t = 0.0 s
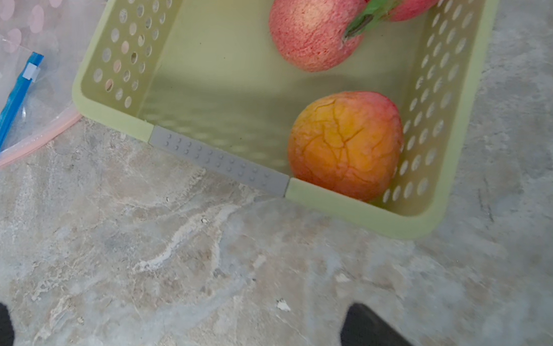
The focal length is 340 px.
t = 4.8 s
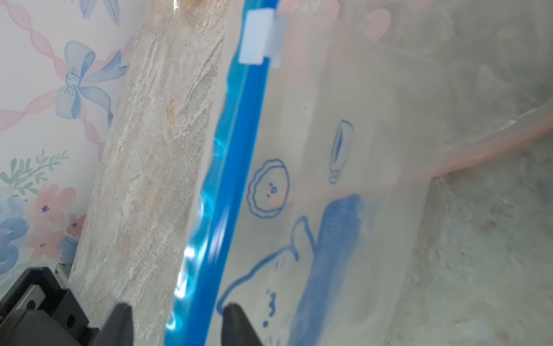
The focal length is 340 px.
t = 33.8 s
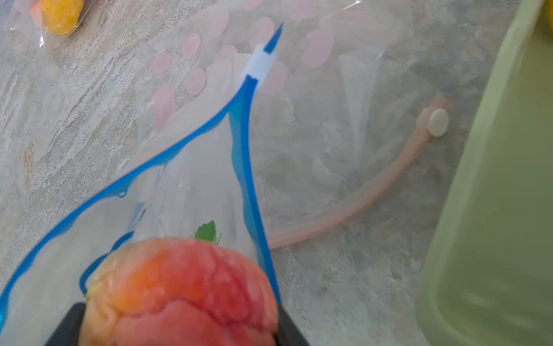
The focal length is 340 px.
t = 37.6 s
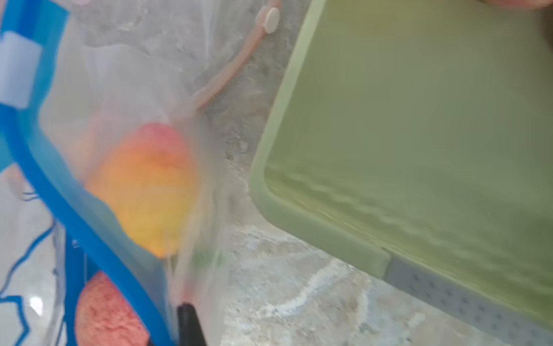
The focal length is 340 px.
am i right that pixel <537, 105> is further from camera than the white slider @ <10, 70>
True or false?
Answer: True.
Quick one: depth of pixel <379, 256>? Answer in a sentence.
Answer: The estimated depth of pixel <379, 256> from the camera is 17 cm.
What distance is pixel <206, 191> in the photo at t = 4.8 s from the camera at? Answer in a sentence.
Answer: From the lens, pixel <206, 191> in the photo at t = 4.8 s is about 11 cm away.
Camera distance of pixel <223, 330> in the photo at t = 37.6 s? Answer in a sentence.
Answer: The distance between the camera and pixel <223, 330> in the photo at t = 37.6 s comes out to 24 cm.
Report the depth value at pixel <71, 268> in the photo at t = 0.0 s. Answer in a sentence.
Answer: From where the picture was taken, pixel <71, 268> in the photo at t = 0.0 s is about 26 cm away.
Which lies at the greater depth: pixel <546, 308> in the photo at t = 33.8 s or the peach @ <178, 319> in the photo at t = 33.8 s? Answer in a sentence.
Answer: Of pixel <546, 308> in the photo at t = 33.8 s and the peach @ <178, 319> in the photo at t = 33.8 s, the more remote from the camera is pixel <546, 308> in the photo at t = 33.8 s.
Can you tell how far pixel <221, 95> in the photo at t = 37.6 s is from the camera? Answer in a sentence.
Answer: Looking through the camera, pixel <221, 95> in the photo at t = 37.6 s is about 24 cm away.
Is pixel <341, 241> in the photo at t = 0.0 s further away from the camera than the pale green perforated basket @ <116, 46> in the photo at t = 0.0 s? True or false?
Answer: True.
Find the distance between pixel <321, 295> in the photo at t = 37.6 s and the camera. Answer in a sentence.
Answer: Along the camera's viewing axis, pixel <321, 295> in the photo at t = 37.6 s is 25 cm out.
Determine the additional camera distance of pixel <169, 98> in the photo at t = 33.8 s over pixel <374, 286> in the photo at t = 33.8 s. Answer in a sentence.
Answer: The depth of pixel <169, 98> in the photo at t = 33.8 s exceeds that of pixel <374, 286> in the photo at t = 33.8 s by 8 cm.
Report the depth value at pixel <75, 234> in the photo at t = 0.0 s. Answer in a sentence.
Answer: The image puts pixel <75, 234> in the photo at t = 0.0 s at a depth of 26 cm.
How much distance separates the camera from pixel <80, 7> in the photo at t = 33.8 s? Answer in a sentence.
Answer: The distance between the lens and pixel <80, 7> in the photo at t = 33.8 s is 38 cm.
